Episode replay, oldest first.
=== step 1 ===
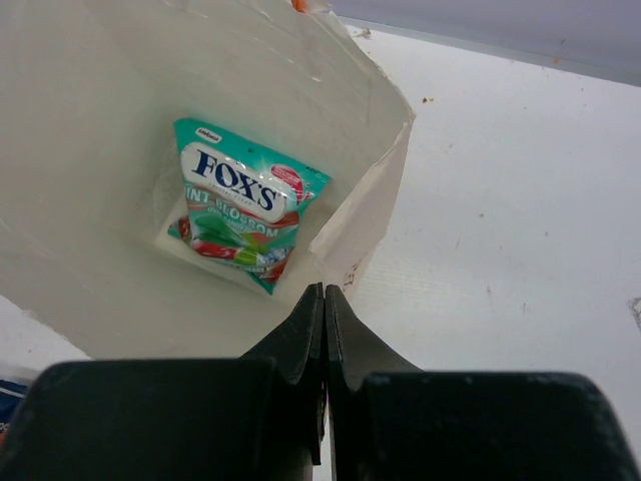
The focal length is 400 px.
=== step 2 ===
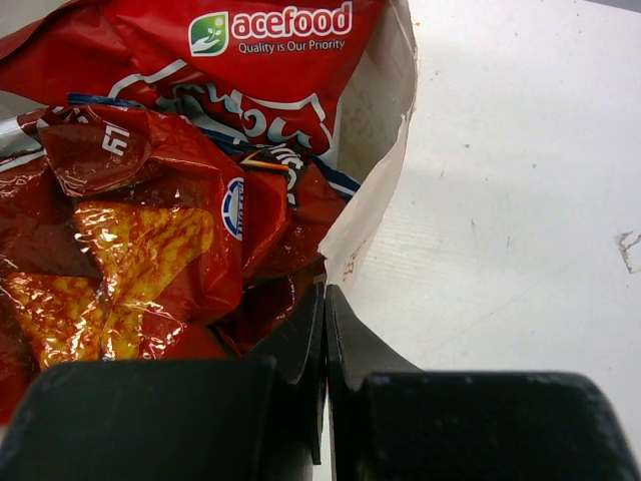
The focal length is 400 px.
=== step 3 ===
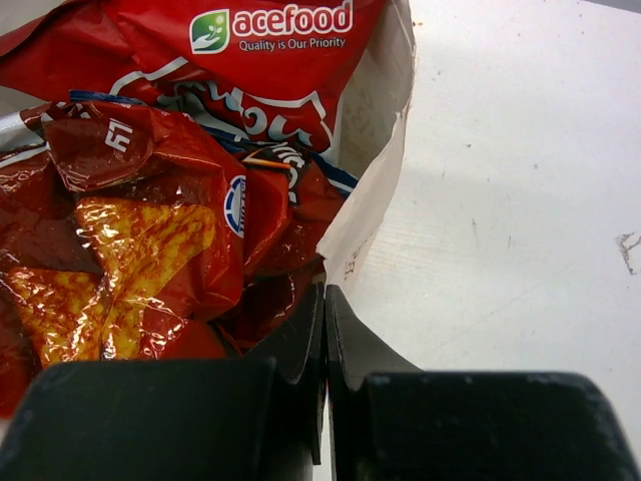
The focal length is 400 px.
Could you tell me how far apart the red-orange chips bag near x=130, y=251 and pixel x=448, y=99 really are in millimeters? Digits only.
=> 368
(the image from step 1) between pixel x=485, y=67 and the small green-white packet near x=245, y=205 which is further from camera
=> pixel x=485, y=67
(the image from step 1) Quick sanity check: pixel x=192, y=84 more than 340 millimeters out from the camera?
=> No.
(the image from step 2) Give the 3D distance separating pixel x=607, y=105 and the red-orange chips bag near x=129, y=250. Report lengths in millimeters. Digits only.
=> 497
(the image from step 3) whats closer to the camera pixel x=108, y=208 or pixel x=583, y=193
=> pixel x=108, y=208
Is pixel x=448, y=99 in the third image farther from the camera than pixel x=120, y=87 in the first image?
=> Yes.
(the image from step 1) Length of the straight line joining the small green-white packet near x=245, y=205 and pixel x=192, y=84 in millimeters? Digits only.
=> 89
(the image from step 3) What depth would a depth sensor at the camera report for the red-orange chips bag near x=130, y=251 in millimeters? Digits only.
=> 145
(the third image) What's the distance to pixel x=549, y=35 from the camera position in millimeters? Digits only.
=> 423
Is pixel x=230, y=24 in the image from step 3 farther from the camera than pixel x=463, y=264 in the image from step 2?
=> No.
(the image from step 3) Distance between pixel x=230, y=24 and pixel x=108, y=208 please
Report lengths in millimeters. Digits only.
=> 82
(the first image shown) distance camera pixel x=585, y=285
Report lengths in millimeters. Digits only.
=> 429
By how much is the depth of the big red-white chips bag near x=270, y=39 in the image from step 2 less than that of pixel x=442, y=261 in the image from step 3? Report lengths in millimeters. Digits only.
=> 261
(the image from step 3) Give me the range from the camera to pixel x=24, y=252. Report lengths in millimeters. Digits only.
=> 142
